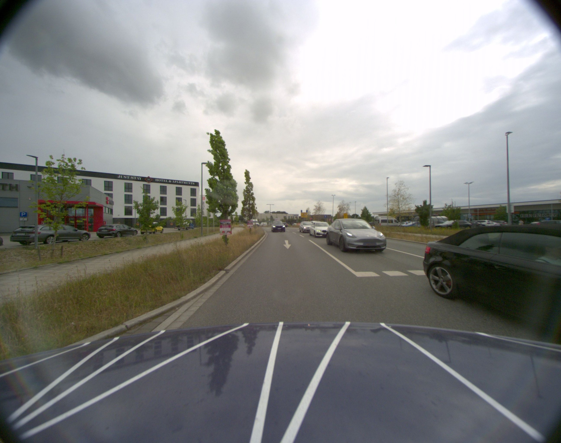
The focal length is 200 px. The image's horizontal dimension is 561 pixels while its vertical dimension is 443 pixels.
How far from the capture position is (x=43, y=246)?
13510mm

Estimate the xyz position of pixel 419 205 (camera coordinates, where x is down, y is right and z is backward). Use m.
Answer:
(-2.87, 21.48, -30.73)

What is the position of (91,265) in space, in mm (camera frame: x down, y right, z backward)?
(1500, -6912, -7162)

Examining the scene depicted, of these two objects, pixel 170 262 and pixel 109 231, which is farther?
pixel 109 231

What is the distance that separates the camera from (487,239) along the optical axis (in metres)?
3.12

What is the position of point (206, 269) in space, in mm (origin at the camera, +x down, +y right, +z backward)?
(1409, -2323, -6078)

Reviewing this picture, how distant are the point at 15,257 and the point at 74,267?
8.93 metres

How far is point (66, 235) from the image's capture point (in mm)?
15396

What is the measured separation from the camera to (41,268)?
6550 millimetres

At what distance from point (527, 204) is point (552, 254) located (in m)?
73.5

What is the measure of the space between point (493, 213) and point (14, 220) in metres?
100

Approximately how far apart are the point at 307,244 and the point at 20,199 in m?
36.0

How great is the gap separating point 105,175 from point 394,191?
66.3 metres

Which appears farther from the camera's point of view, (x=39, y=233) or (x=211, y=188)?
(x=39, y=233)

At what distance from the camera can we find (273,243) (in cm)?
1485

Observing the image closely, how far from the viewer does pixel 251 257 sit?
9.21m

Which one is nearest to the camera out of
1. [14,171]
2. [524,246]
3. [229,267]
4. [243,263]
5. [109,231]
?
[524,246]

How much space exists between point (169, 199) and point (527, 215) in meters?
98.0

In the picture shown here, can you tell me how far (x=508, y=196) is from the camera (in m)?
20.3

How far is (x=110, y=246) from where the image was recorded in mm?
17291

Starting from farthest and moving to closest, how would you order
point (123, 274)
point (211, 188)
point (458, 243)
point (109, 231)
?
point (109, 231), point (211, 188), point (123, 274), point (458, 243)

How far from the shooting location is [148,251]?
10417 millimetres
